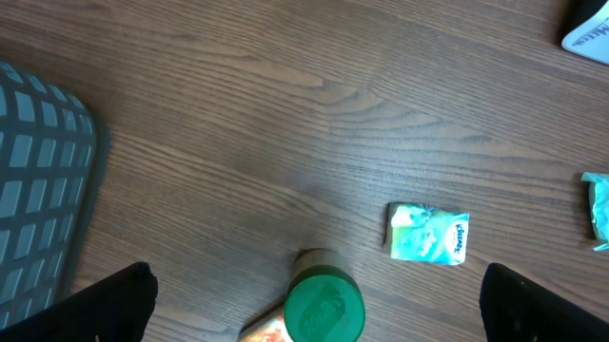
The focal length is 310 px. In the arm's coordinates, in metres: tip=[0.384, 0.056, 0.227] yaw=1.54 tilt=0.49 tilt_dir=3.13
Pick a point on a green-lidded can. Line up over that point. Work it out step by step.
Green-lidded can: at (324, 310)
Where the gripper would land: (307, 210)
Offset right in the picture ~ 0.015 m
Offset up in the picture ~ -0.070 m
Picture right, in the arm's axes = (cos(yaw), sin(yaw)) = (cos(1.54), sin(1.54)) = (0.031, 1.000)
Picture up, in the arm's axes = (-sin(yaw), cos(yaw)) = (-1.000, 0.031)
Move = offset right * picture right + offset up * picture up = 0.015 * (0.031, 1.000) + (-0.070) * (-1.000, 0.031) = (0.070, 0.013) m
Goal = tip + move = (0.384, 0.056) + (0.070, 0.013) = (0.454, 0.069) m
Distance to move = sqrt(0.070**2 + 0.013**2) = 0.071 m
Lined up before the move (within 0.02 m)? 0.071 >= 0.02, so no
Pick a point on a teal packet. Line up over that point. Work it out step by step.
Teal packet: at (428, 231)
Where the gripper would land: (307, 210)
Offset right in the picture ~ 0.117 m
Offset up in the picture ~ -0.016 m
Picture right, in the arm's axes = (cos(yaw), sin(yaw)) = (cos(1.54), sin(1.54)) = (0.031, 1.000)
Picture up, in the arm's axes = (-sin(yaw), cos(yaw)) = (-1.000, 0.031)
Move = offset right * picture right + offset up * picture up = 0.117 * (0.031, 1.000) + (-0.016) * (-1.000, 0.031) = (0.020, 0.117) m
Goal = tip + move = (0.384, 0.056) + (0.020, 0.117) = (0.404, 0.173) m
Distance to move = sqrt(0.020**2 + 0.117**2) = 0.119 m
Lined up before the move (within 0.02 m)? 0.119 >= 0.02, so no
